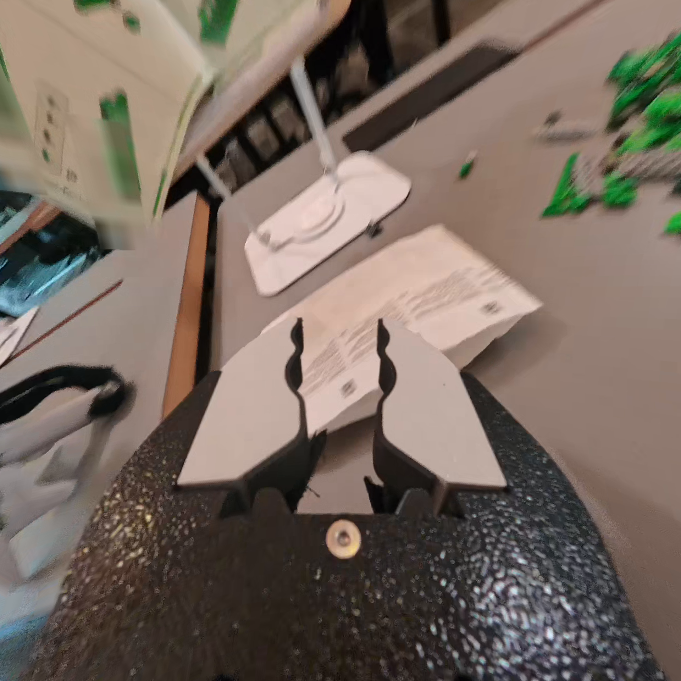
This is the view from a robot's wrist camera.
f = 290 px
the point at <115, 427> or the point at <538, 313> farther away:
The point at <115, 427>.
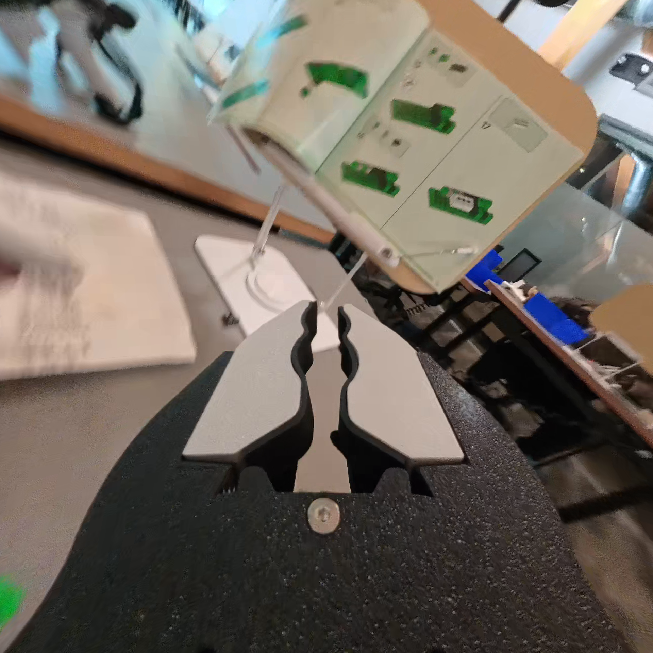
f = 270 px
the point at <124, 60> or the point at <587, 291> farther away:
The point at <587, 291>.
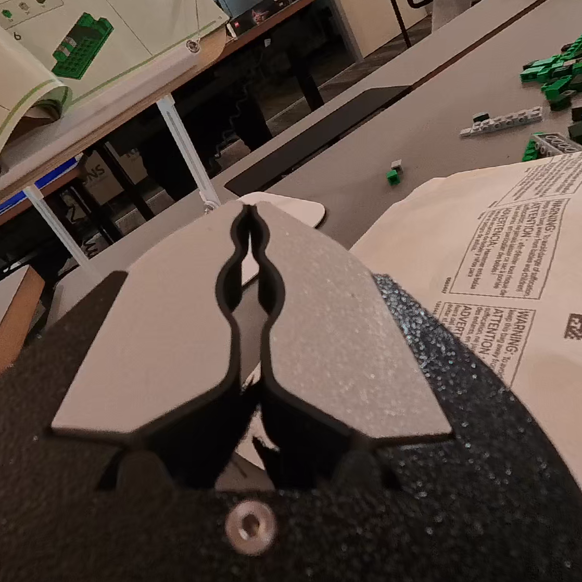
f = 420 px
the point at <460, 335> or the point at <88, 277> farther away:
The point at <88, 277>.
